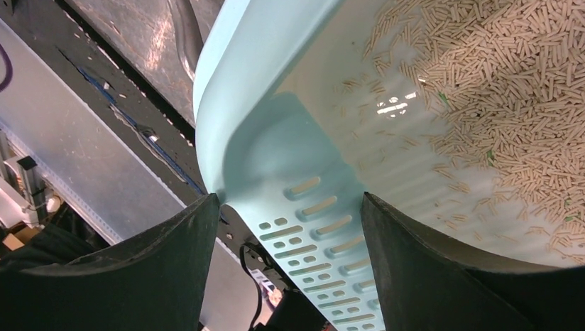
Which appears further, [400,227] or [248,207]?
[248,207]

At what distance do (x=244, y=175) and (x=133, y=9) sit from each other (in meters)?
0.24

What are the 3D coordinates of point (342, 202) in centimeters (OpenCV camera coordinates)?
(2.4, 1.8, 14.9)

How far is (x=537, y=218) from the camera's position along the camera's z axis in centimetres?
19.7

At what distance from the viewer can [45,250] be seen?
83.7 cm

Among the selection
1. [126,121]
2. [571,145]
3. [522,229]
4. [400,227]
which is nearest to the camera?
[400,227]

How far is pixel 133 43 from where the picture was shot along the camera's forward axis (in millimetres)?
305

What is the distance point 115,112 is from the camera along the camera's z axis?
38.6 cm

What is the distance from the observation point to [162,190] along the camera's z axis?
1.471 ft

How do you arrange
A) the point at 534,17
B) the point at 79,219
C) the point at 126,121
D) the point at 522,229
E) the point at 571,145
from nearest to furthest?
the point at 534,17, the point at 571,145, the point at 522,229, the point at 126,121, the point at 79,219

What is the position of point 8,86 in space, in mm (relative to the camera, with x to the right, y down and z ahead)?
(-489, -136, 523)

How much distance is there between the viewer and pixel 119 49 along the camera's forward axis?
322mm

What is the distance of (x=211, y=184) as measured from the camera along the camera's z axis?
144 mm

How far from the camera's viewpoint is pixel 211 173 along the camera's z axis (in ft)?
0.46

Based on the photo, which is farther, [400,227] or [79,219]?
[79,219]

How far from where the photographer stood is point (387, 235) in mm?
109

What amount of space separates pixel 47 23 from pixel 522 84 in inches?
18.45

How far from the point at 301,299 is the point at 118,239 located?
20.06 inches

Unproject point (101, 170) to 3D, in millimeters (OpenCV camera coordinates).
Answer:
(-325, 8, 519)

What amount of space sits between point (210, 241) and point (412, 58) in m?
0.15

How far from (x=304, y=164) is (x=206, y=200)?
0.150 ft

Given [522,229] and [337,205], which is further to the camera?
[522,229]

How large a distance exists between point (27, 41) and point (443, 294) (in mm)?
542
